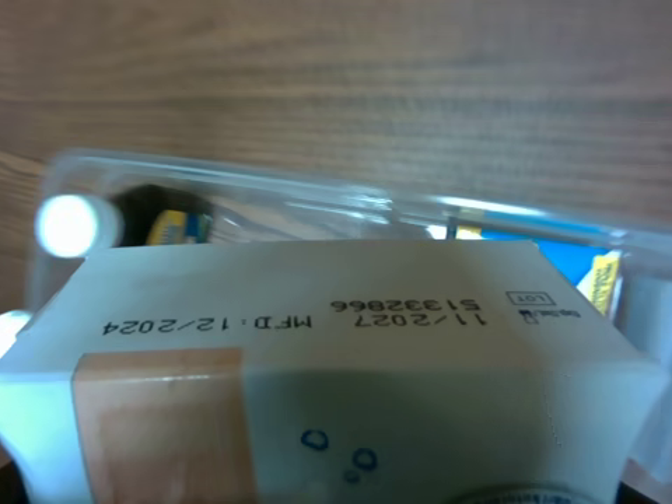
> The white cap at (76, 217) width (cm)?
roughly 3.9 cm
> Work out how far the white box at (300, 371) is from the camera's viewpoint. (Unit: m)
roughly 0.054 m
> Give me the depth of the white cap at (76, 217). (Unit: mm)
roughly 208 mm
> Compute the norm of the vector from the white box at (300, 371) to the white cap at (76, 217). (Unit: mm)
roughly 188 mm
